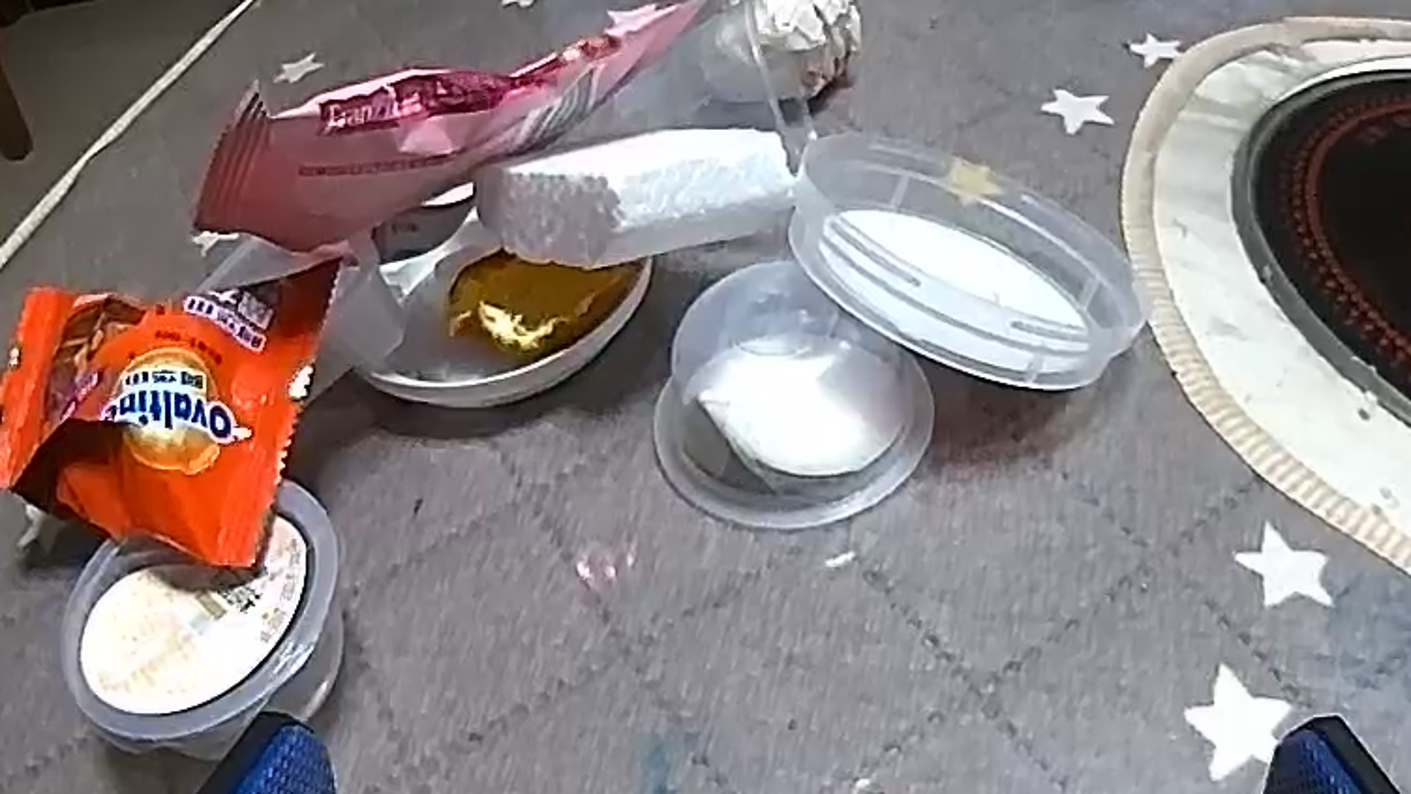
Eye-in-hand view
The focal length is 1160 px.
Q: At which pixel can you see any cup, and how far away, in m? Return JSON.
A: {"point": [199, 642], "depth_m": 0.208}
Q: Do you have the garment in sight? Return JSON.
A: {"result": false}
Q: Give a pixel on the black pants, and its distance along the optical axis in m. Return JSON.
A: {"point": null, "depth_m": null}
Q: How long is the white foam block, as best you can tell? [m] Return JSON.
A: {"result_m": 0.075}
